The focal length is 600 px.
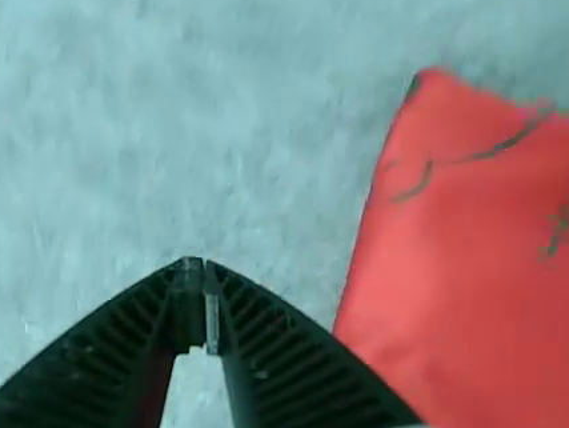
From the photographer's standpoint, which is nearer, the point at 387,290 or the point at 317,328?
the point at 317,328

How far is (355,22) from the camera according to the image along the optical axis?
0.242 metres

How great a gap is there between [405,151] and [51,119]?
0.477ft

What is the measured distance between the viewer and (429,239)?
243 mm

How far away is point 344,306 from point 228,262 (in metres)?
0.051

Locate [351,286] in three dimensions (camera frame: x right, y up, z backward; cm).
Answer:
(2.7, -2.9, -25.4)

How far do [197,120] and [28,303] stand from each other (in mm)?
109

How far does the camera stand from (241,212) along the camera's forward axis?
255 millimetres

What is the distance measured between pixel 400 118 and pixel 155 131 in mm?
99

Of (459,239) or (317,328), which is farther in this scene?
(459,239)

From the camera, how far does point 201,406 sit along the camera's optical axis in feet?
0.890

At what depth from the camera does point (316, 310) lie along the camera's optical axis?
0.265 m

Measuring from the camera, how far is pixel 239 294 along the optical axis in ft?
0.386

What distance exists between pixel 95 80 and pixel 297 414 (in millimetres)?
192

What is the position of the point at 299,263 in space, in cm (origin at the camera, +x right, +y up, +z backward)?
(0.6, -2.1, -26.0)

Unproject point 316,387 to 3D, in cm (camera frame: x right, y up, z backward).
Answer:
(0.5, -2.6, -9.4)

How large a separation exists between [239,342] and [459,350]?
167mm

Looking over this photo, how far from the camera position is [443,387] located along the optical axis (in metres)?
0.253

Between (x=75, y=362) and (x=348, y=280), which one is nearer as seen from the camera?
(x=75, y=362)

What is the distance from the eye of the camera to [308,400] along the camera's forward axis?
9.1cm

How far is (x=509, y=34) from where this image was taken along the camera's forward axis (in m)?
0.246
